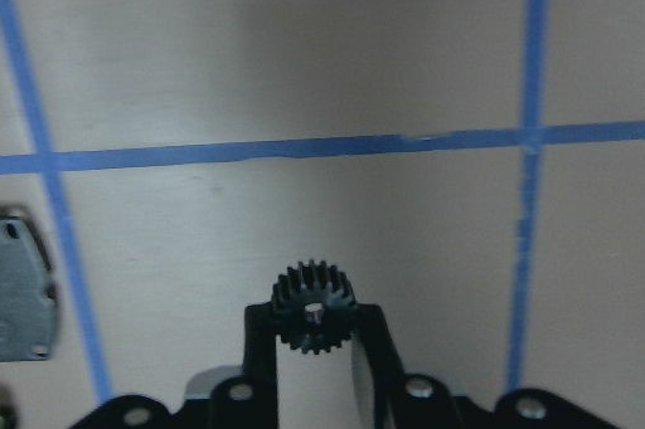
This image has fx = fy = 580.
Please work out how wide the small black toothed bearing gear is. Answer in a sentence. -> A gripper closing on the small black toothed bearing gear needs an opening of about 2.2 centimeters.
